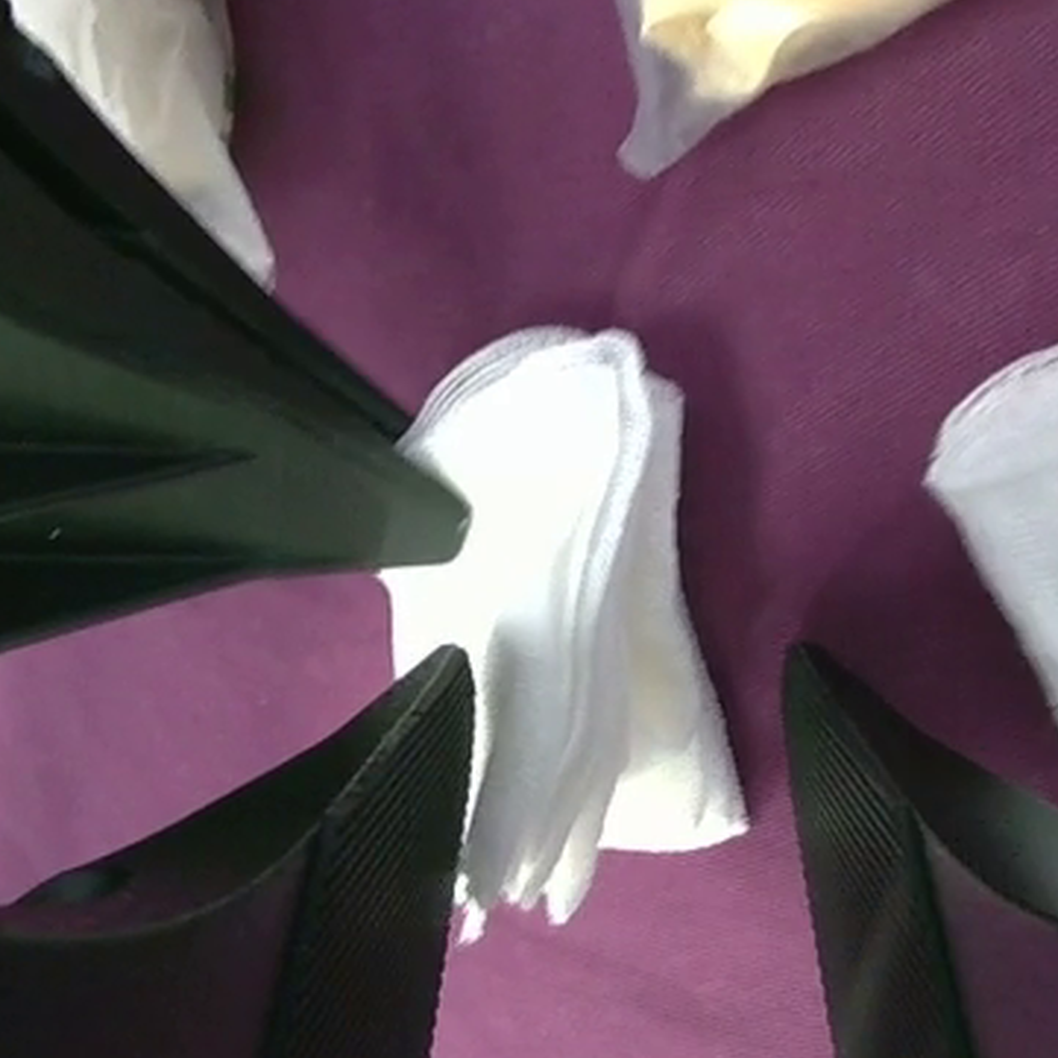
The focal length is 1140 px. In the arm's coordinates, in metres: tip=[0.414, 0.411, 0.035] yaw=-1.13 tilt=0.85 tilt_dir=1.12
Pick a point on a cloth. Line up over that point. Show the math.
Cloth: at (602, 748)
Spot straight below the gripper: (629, 666)
Offset right in the picture ≈ 0.004 m
Offset up in the picture ≈ -0.006 m
Picture right, in the arm's axes = (cos(yaw), sin(yaw)) = (cos(-1.13), sin(-1.13)) = (0.427, -0.904)
Picture up, in the arm's axes = (-sin(yaw), cos(yaw)) = (0.904, 0.427)
Move = offset right × picture right + offset up × picture up = 0.004 × (0.427, -0.904) + (-0.006) × (0.904, 0.427) = (-0.004, -0.006) m
Goal = tip + move = (0.414, 0.411) + (-0.004, -0.006) = (0.410, 0.405) m
Distance to move = √((-0.004)² + (-0.006)²) = 0.007 m
Lined up before the move (within 0.02 m)? 0.007 < 0.02, so yes
